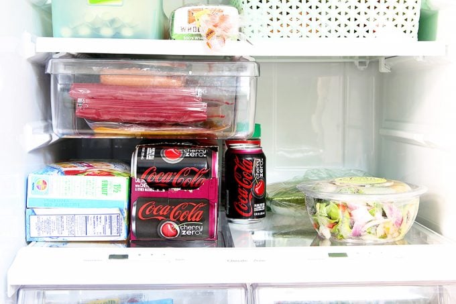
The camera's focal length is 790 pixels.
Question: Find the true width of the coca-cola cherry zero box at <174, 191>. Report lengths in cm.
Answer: 12.7 cm.

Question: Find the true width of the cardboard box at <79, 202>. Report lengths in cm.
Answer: 15.1 cm.

